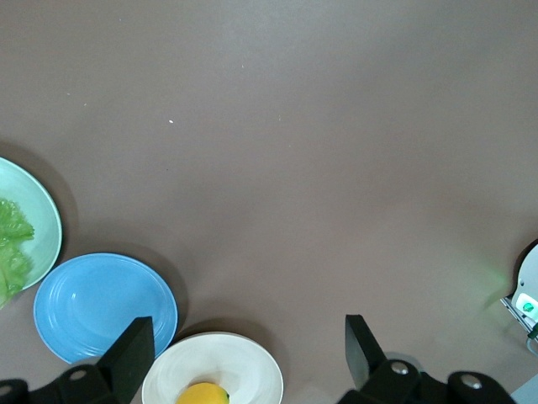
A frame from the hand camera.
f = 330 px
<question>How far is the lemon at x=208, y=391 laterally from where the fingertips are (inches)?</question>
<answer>Left by 3.4 in.</answer>
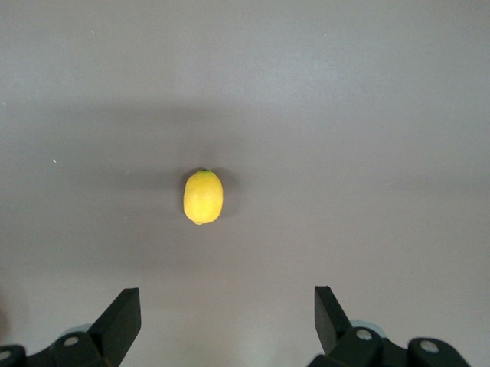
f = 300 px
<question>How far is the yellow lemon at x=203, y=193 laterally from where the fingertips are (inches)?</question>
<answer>Left by 2.1 in.</answer>
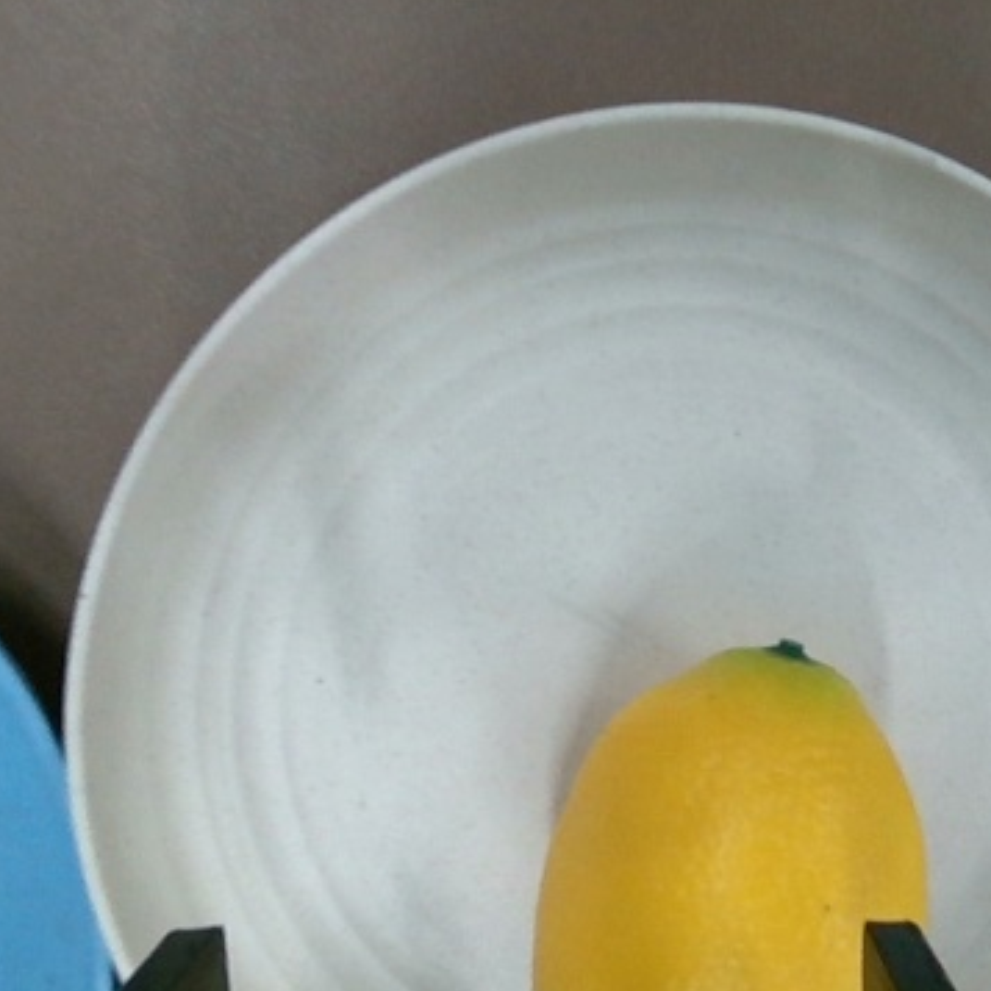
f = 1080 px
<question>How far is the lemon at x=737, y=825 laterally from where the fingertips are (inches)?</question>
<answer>Right by 1.1 in.</answer>
